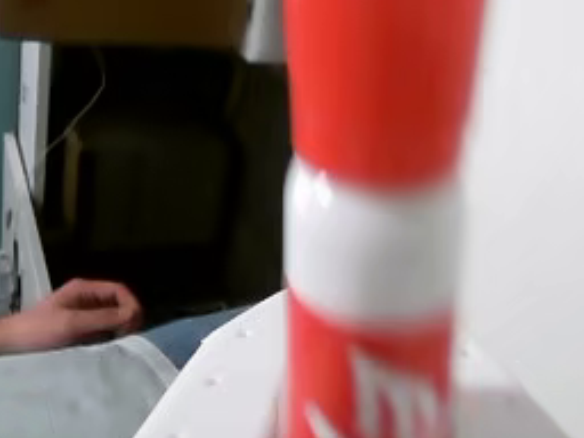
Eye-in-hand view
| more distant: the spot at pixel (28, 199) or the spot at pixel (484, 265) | the spot at pixel (28, 199) |
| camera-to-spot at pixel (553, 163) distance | 37.0 cm |
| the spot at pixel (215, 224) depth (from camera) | 295.3 cm |
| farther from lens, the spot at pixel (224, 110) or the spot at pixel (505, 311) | the spot at pixel (224, 110) |
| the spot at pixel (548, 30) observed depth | 36.9 cm |
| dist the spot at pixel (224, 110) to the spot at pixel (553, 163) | 265.4 cm |
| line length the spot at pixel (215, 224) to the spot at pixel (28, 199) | 65.2 cm |
